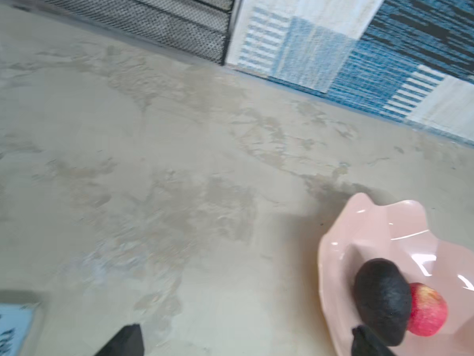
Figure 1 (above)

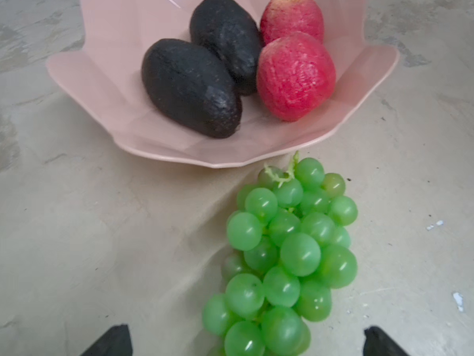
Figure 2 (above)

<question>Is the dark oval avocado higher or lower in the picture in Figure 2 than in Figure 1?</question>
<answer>Higher</answer>
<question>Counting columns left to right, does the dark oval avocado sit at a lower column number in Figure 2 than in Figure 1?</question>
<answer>Yes</answer>
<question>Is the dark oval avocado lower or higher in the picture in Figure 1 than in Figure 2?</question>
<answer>Lower</answer>
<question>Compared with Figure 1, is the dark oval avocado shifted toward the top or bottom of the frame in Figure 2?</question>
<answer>Top</answer>
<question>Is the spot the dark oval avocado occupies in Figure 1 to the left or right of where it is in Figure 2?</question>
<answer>Right</answer>
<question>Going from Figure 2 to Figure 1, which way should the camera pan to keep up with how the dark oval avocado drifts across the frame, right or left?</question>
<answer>Right</answer>
